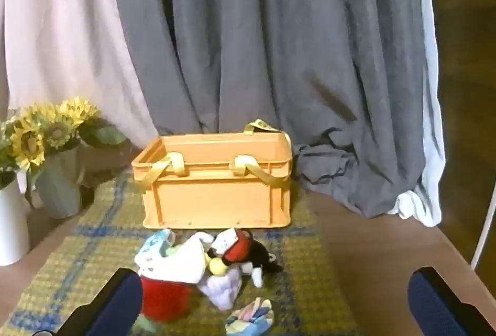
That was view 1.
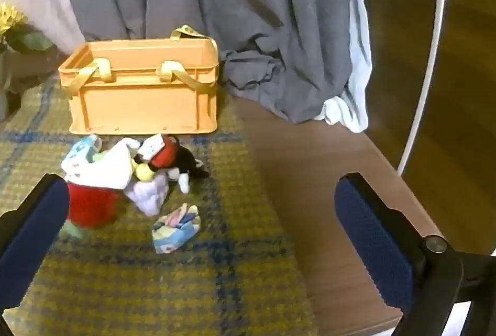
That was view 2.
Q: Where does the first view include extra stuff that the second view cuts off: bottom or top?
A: Top.
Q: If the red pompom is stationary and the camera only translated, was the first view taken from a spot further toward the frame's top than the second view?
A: Yes.
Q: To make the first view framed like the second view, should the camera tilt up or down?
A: Down.
